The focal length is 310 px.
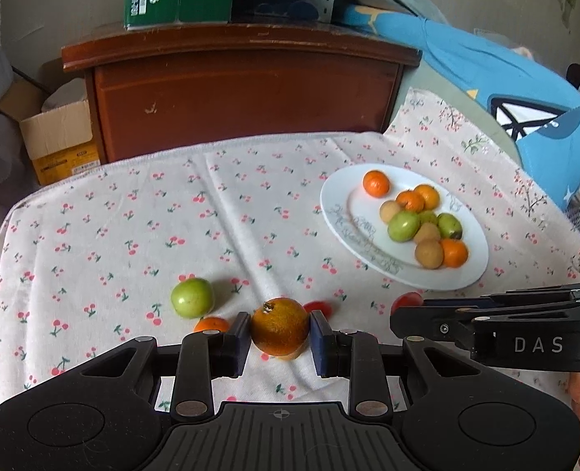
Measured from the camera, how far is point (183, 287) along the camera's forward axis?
20.5 centimetres

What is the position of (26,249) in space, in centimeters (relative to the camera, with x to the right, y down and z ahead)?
(-26.4, 1.1, 22.5)

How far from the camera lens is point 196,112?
0.343m

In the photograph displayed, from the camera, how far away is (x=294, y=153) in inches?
16.01

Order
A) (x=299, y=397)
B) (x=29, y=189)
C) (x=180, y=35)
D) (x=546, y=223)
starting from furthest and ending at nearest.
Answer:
(x=29, y=189) → (x=546, y=223) → (x=180, y=35) → (x=299, y=397)

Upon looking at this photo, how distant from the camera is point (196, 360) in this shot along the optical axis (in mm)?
81

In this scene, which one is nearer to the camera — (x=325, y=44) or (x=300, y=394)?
(x=300, y=394)

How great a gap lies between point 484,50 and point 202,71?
373 millimetres

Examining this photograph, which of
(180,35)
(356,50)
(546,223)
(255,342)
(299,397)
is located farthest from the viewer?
(356,50)

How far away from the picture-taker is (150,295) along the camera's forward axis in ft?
0.730

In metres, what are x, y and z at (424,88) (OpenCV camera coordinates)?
(0.215, -0.235, 0.419)

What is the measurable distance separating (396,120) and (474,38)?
196mm

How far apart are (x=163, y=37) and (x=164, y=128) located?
0.387ft

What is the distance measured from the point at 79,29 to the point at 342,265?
729 millimetres

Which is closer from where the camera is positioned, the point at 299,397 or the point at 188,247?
the point at 299,397

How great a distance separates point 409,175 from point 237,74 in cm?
25.8

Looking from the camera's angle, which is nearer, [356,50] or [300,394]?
[300,394]

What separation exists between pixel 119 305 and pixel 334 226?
0.202 m

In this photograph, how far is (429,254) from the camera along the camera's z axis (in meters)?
0.268

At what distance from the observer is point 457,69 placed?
35.2 cm

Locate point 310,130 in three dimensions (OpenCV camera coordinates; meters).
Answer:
(0.031, -0.156, 0.441)

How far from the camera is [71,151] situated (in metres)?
0.401

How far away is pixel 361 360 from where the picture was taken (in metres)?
0.083
